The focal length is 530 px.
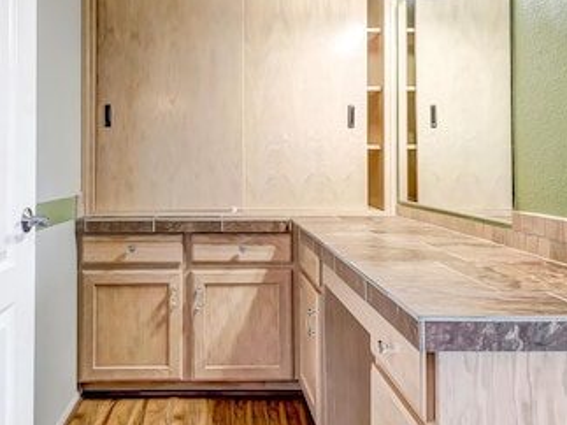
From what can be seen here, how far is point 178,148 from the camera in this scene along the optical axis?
101 inches

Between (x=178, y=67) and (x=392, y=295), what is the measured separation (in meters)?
1.85

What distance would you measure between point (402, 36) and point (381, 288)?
1719 millimetres

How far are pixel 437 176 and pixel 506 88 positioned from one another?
0.60m

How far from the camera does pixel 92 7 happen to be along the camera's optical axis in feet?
7.85

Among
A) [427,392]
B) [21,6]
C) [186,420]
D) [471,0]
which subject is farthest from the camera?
[186,420]

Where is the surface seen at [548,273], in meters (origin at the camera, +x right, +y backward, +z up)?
(0.59, -1.31, -0.13)

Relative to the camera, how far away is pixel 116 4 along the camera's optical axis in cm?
245

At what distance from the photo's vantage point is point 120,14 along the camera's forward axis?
246cm

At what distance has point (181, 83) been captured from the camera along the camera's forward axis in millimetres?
2540

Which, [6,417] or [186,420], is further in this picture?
[186,420]

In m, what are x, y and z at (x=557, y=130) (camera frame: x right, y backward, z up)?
(0.69, -1.44, 0.22)

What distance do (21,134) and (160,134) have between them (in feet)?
4.35

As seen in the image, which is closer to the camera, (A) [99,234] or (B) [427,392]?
(B) [427,392]

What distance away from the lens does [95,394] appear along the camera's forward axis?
2529mm

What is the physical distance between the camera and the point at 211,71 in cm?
255

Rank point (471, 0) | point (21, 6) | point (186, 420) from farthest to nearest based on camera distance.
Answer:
point (186, 420), point (471, 0), point (21, 6)

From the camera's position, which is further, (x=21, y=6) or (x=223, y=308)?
(x=223, y=308)

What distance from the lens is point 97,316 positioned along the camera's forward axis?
244cm

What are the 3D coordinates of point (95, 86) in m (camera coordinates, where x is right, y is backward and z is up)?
(-0.92, -2.46, 0.61)

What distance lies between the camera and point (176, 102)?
100 inches

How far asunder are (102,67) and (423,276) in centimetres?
191

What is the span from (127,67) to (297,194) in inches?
41.3
